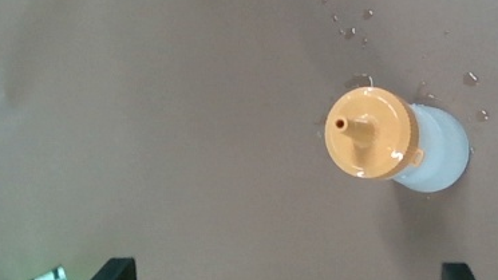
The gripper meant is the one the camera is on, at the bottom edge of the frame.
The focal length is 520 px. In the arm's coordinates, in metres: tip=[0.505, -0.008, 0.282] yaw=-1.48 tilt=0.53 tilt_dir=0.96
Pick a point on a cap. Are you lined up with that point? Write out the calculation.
Cap: at (370, 129)
Where the gripper would land: (456, 224)
Offset right in the picture ≈ -0.015 m
Offset up in the picture ≈ 0.060 m
Picture right, in the arm's axes = (cos(yaw), sin(yaw)) = (cos(-1.48), sin(-1.48)) = (0.091, -0.996)
Picture up, in the arm's axes = (-sin(yaw), cos(yaw)) = (0.996, 0.091)
Move = offset right × picture right + offset up × picture up = -0.015 × (0.091, -0.996) + 0.060 × (0.996, 0.091) = (0.058, 0.020) m
Target = tip + move = (0.505, -0.008) + (0.058, 0.020) = (0.563, 0.012) m
Distance to move = √(0.058² + 0.020²) = 0.061 m
Lined up (within 0.02 m)? 0.061 ≥ 0.02, so no
